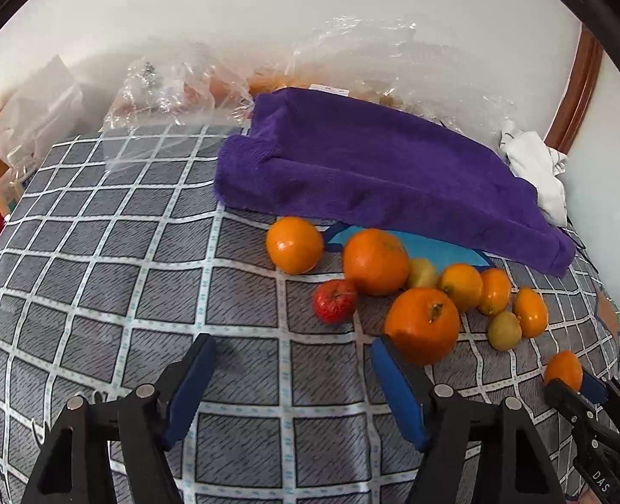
Operator: distance camera pixel (213, 166)
Robot: 20.7 centimeters
Operator: Q: distance between pixel (382, 117) and pixel (124, 84)?
Robot: 33.6 centimeters
Operator: How far apart are pixel (473, 407) and pixel (472, 189) in real space, point to point?
Robot: 28.9 centimeters
Operator: Tell me the distance from the viewpoint to pixel (145, 329).
Robot: 11.2 centimeters
